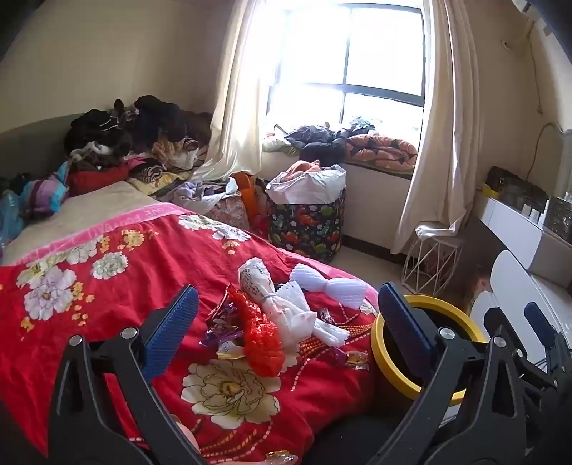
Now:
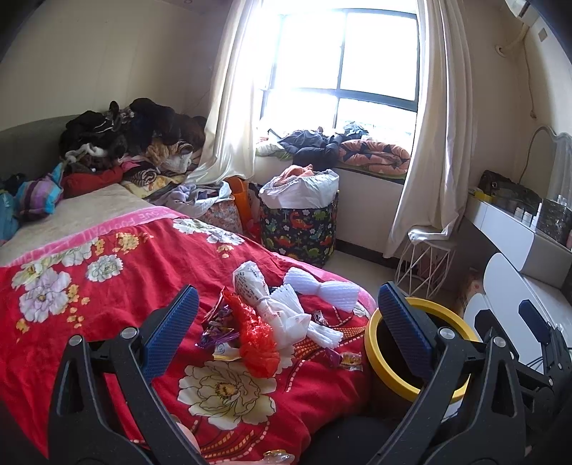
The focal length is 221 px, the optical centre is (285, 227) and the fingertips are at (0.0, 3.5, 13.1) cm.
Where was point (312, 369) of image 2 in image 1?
[317, 368]
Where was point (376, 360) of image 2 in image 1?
[382, 359]
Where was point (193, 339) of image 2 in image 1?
[197, 337]
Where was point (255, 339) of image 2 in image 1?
[260, 337]
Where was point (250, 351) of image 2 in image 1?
[254, 350]
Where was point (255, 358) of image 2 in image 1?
[259, 357]
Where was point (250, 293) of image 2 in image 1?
[256, 291]
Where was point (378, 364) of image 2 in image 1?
[383, 363]
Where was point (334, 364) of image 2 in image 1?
[340, 363]
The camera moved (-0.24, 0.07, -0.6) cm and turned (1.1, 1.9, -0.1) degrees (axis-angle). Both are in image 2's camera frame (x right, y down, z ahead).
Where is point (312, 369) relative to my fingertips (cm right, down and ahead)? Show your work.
In image 1: (317, 368)
Lens distortion: too large to triangulate
Depth by eye ≈ 26.5 cm
Right of the camera ≈ 3.8 cm
Down from the camera ≈ 20.2 cm
Offset = (right, down, depth) - fingertips = (3.8, 20.2, 26.5) - (0.0, 3.5, 13.1) = (3.8, 16.7, 13.4) cm
Between the fingers? no
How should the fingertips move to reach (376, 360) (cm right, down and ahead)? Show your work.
In image 1: (382, 359)
Lens distortion: too large to triangulate
Depth by eye ≈ 27.2 cm
Right of the camera ≈ 14.0 cm
Down from the camera ≈ 20.4 cm
Offset = (right, down, depth) - fingertips = (14.0, 20.4, 27.2) - (0.0, 3.5, 13.1) = (14.0, 16.9, 14.1) cm
Between the fingers? no
